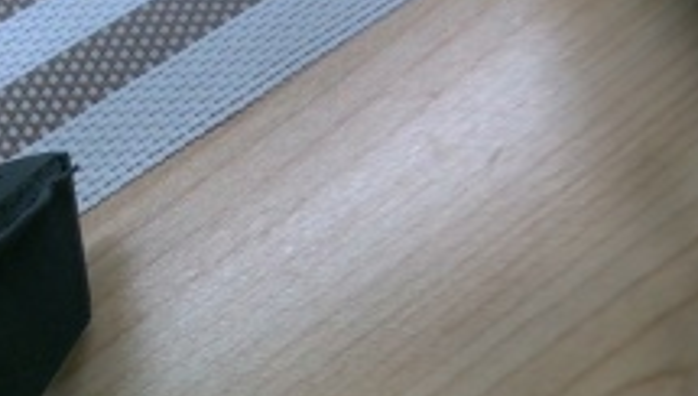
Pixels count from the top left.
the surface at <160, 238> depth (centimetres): 10
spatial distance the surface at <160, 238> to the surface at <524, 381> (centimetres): 6
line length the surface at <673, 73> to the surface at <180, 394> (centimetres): 10
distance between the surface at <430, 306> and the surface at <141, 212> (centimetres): 4
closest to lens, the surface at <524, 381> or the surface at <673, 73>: surface at <524, 381>
